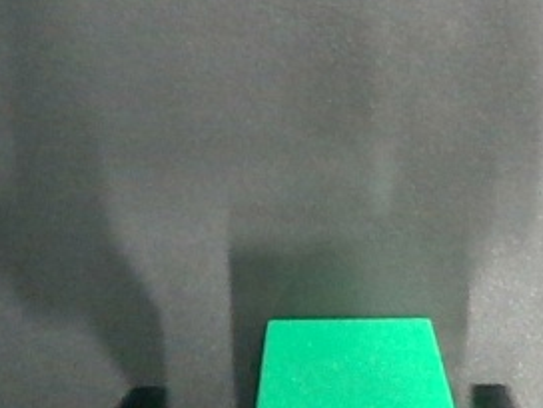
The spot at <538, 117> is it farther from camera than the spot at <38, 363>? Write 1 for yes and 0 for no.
0

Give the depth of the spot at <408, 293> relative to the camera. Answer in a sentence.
The image puts the spot at <408, 293> at a depth of 6.5 inches.

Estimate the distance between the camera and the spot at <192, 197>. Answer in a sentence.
Measured from the camera, the spot at <192, 197> is 6.3 inches away.

